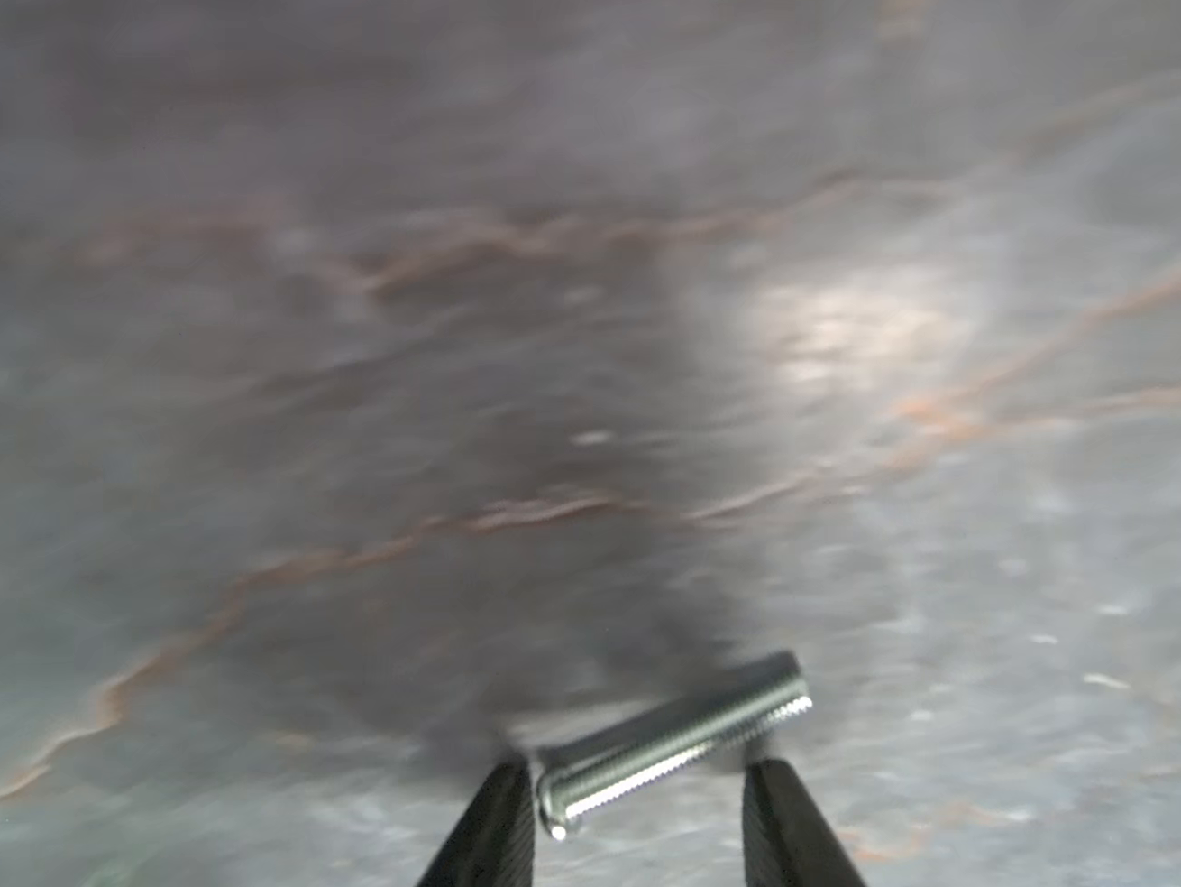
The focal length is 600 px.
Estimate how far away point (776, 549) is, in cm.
6.9
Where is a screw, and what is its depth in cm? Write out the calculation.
Pixel: (679, 733)
Edge pixels: (538, 806), (799, 667)
Span in pixels = sqrt((799 - 538)^2 + (806 - 667)^2) = 296 px
Actual span: about 4.4 cm
Depth = focal length * actual span / span in pixels = 600 * 4.4 / 296 = 8.9 cm
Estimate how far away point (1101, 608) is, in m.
0.082
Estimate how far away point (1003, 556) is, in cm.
7.4
